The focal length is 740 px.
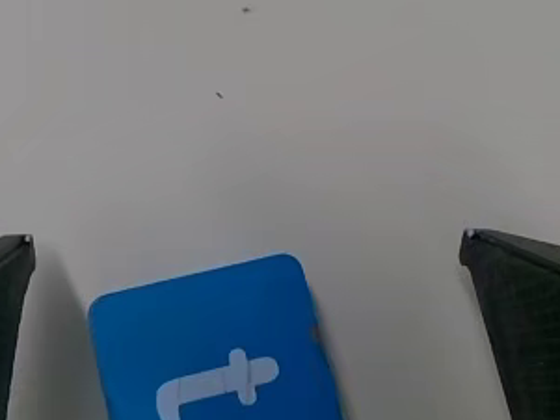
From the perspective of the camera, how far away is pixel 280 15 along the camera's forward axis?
0.13 meters

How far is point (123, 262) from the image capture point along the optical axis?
0.11 m

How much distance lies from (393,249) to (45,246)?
2.18 inches

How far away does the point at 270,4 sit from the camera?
131 millimetres

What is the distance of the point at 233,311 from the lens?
105 mm

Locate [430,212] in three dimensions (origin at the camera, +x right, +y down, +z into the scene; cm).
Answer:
(2.4, 0.0, 12.4)

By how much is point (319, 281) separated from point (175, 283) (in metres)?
0.03

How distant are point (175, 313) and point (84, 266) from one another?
0.063ft

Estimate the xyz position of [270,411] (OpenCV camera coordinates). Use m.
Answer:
(-0.002, 0.028, 0.102)

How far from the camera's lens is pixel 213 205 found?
11.9cm

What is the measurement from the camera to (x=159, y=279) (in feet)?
0.37

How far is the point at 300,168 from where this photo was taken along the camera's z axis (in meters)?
0.12

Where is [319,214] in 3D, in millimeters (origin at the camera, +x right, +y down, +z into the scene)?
(6, 1, 121)

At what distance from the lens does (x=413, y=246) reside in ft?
0.40

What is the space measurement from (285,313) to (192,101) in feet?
0.13

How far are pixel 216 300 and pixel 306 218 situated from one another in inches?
0.92

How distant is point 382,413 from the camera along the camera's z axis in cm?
11.3
